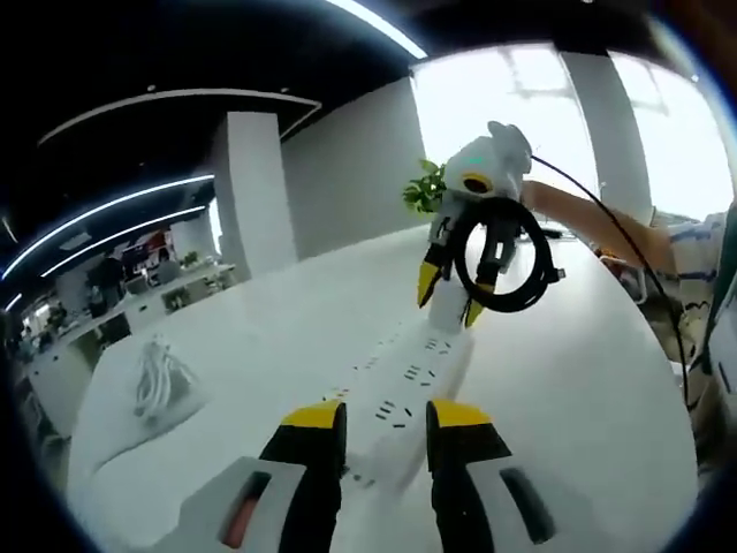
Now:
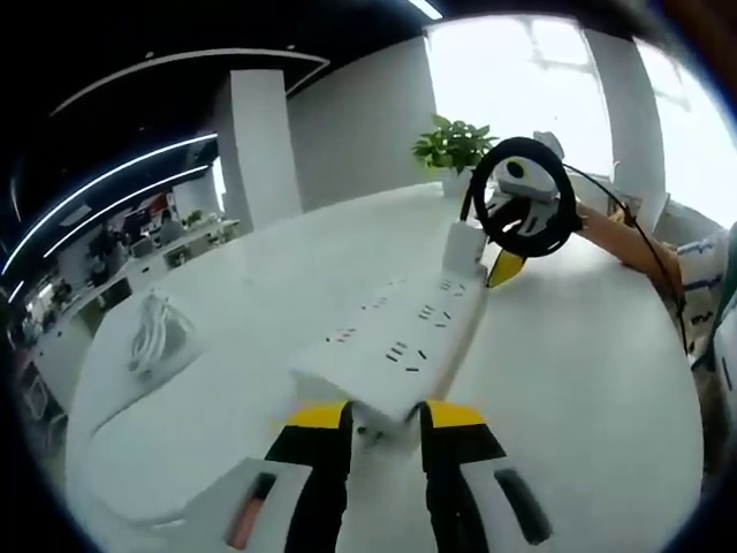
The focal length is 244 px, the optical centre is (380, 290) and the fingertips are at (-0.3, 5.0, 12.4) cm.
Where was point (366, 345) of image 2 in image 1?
[359, 401]
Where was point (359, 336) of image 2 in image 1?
[352, 395]
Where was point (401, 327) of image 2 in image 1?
[389, 387]
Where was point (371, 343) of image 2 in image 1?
[363, 400]
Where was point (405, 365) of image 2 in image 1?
[393, 422]
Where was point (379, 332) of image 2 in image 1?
[370, 391]
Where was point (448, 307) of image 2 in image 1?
[433, 365]
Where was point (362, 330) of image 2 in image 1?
[354, 389]
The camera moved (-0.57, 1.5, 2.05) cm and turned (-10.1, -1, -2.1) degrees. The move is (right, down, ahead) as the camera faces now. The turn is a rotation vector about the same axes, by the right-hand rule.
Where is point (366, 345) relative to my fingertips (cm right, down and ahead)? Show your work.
In image 1: (359, 401)
Lens distortion: small
With the camera's turn undone = (359, 401) rotated by (10.1, 1, 2.1) degrees = (361, 352)
Disparity in y = 352 − 345 = 7 px, too small to triangulate
Estimated depth ≈ 14.5 cm
Right of the camera = (x − centre x) × depth ÷ focal length = (366 − 380) × 14.5 ÷ 244 = -0.8 cm
Down from the camera = (y − centre y) × depth ÷ focal length = (345 − 290) × 14.5 ÷ 244 = 3.3 cm
From the fingertips = (right, down, depth) − fingertips = (-0.8, 3.3, 14.5) − (-0.3, 5.0, 12.4) = (-0.5, -1.7, 2.1) cm
If I closed now, would that point be between the fingertips? no
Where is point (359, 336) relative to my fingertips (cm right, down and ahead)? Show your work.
In image 1: (352, 395)
Lens distortion: too large to triangulate
Estimated depth ≈ 15.1 cm
Right of the camera = (x − centre x) × depth ÷ focal length = (359 − 380) × 15.1 ÷ 244 = -1.3 cm
Down from the camera = (y − centre y) × depth ÷ focal length = (336 − 290) × 15.1 ÷ 244 = 2.8 cm
From the fingertips = (right, down, depth) − fingertips = (-1.3, 2.8, 15.1) − (-0.3, 5.0, 12.4) = (-1.0, -2.2, 2.7) cm
If I closed now, would that point be between the fingertips? no
